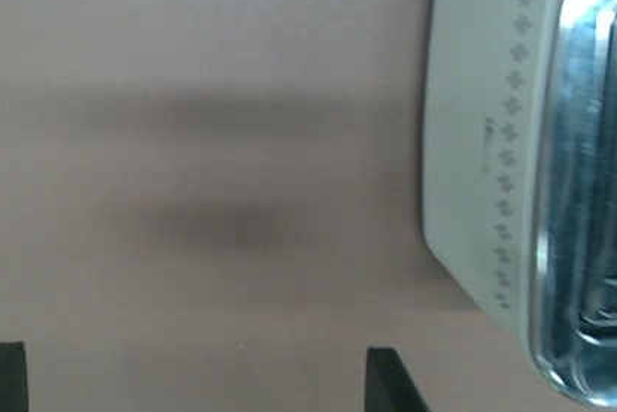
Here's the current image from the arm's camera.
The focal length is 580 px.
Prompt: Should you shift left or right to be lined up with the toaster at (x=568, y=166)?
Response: right

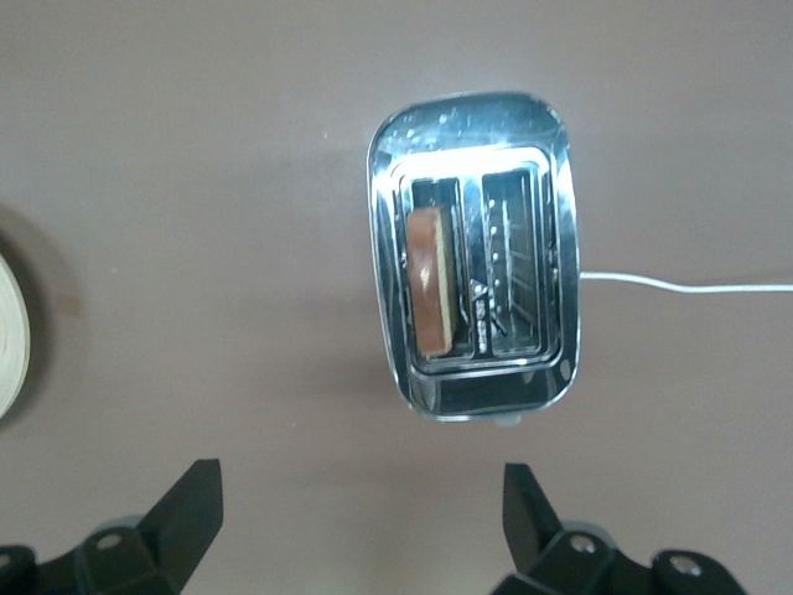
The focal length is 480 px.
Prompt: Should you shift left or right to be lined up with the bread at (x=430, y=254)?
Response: right

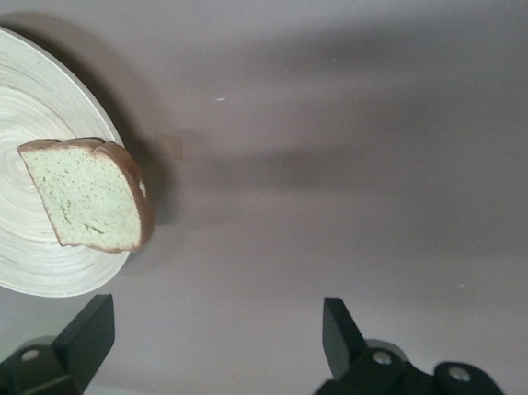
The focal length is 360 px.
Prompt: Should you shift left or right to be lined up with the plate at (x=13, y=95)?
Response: left

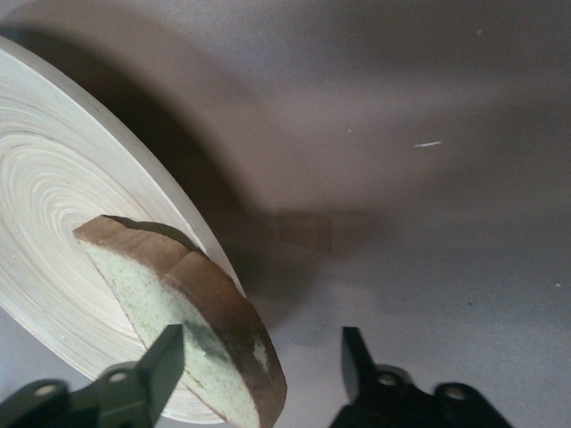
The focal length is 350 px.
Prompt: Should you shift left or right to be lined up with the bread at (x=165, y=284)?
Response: left

